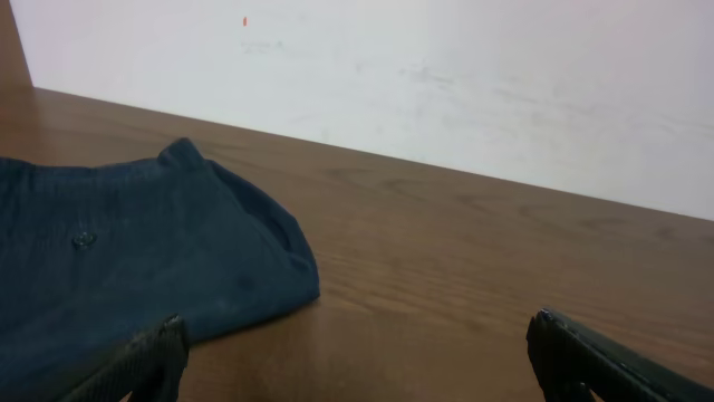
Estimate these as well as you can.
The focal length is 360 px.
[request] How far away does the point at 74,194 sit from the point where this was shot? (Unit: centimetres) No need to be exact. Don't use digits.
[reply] thirty-three centimetres
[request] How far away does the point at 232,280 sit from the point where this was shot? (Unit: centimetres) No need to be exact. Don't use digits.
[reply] twenty-seven centimetres
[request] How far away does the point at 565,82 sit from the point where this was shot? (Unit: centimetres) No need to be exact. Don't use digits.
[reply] fifty-three centimetres
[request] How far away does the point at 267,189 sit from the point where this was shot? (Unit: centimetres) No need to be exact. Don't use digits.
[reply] forty-six centimetres
